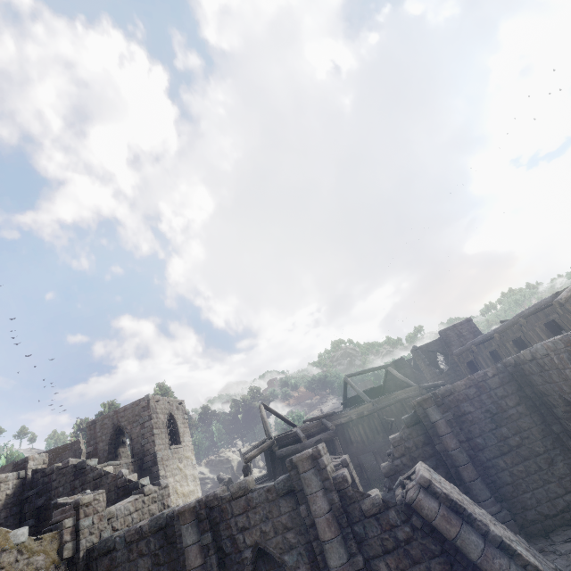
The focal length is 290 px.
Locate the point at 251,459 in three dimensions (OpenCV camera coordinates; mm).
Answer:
(-2459, 12422, 20438)

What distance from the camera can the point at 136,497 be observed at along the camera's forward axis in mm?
14383

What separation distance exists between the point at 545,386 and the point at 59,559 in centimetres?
1982

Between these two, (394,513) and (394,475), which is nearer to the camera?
(394,513)

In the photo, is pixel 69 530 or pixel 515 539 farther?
pixel 69 530

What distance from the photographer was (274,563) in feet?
31.0

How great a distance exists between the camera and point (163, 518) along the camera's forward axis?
10.6m

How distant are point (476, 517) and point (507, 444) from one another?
6.18 metres

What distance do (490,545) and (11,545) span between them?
14706 millimetres

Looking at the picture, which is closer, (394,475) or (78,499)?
(78,499)

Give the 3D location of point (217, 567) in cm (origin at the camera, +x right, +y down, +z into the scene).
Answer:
(-226, 933, 944)

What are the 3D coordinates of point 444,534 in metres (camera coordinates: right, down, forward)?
(4.53, 7.10, 8.12)

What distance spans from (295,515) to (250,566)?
2181 millimetres

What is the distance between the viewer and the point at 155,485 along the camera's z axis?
16078mm

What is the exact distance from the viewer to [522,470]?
12141 mm

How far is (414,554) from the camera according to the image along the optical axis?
841 cm

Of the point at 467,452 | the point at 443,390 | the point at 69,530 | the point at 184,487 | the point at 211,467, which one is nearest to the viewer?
the point at 69,530

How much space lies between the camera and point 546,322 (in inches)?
624

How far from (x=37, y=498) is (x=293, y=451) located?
53.1ft

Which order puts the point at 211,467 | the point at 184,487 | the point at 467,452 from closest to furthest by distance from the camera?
the point at 467,452
the point at 184,487
the point at 211,467

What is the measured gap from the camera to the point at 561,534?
10.7 m

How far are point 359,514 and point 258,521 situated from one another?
11.4ft

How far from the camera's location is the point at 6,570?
898 centimetres
